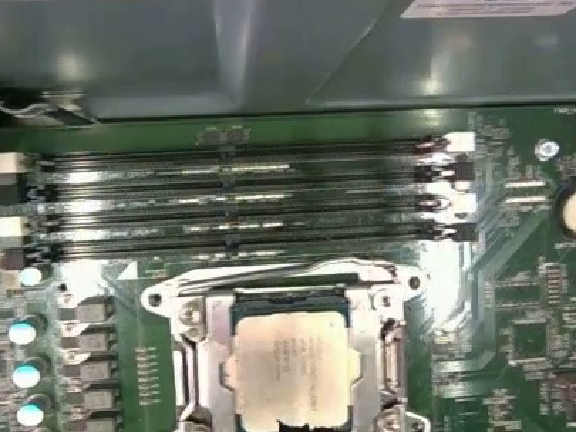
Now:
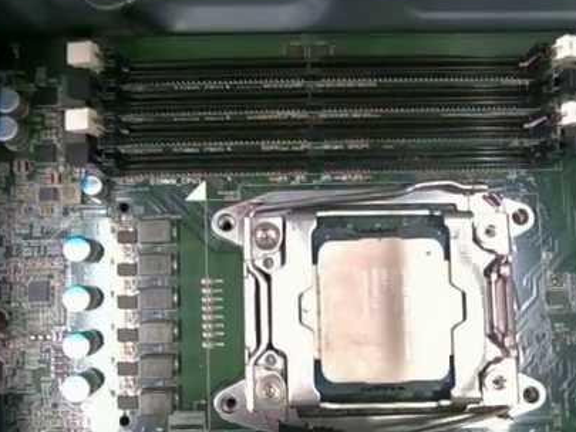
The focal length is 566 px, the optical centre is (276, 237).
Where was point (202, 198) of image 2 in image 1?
[133, 276]
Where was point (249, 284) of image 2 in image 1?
[177, 355]
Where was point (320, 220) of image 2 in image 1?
[238, 296]
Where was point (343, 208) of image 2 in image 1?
[258, 286]
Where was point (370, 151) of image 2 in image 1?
[283, 228]
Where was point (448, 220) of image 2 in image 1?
[349, 293]
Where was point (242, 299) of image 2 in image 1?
[172, 366]
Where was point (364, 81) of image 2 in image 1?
[276, 168]
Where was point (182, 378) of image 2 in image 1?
[125, 431]
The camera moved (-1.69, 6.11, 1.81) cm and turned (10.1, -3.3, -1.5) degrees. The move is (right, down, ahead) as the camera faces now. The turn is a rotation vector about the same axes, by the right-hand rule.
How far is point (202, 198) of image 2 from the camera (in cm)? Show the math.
Match in image 1: (133, 276)
Lens distortion: small
Corrected for the turn = (133, 276) rotated by (-10.1, 3.3, 1.5) degrees = (162, 374)
Disparity in y = 374 - 198 = 176 px
Pixels from centre = 374 - 237 = 137 px
Depth = (focal length × move down - pixels from centre × move ahead) / disparity = (566 × 6.11 - 137 × 1.81) / 176 = (3458.26 - 247.97) / 176 = 3210.29 / 176 = 18.2 cm
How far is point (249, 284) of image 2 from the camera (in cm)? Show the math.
Match in image 1: (177, 355)
Lens distortion: small
Corrected for the turn = (177, 355) rotated by (-10.1, 3.3, 1.5) degrees = (201, 460)
Disparity in y = 460 - 284 = 176 px
Pixels from centre = 460 - 237 = 223 px
Depth = (focal length × move down - pixels from centre × move ahead) / disparity = (566 × 6.11 - 223 × 1.81) / 176 = (3458.26 - 403.63) / 176 = 3054.63 / 176 = 17.4 cm
